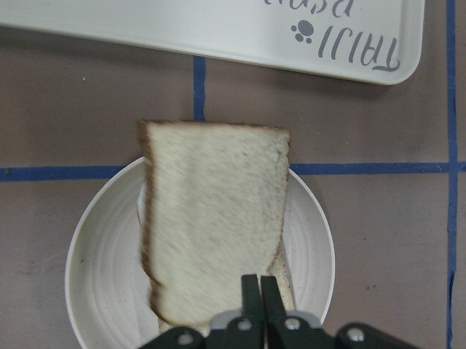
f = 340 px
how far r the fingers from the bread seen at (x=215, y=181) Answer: 3.1 inches
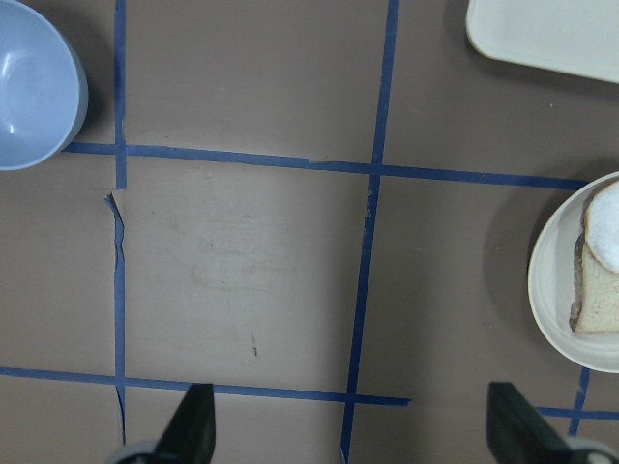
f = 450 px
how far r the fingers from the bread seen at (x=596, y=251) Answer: 14.2 inches
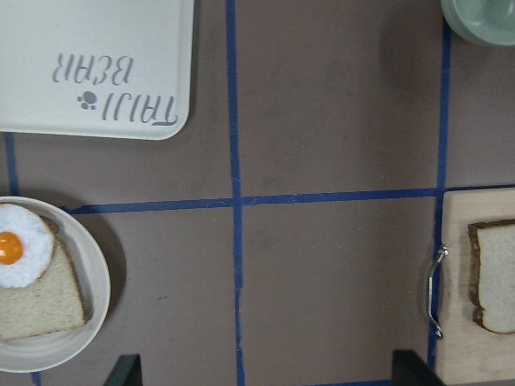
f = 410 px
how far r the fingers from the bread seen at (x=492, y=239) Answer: 16.0 inches
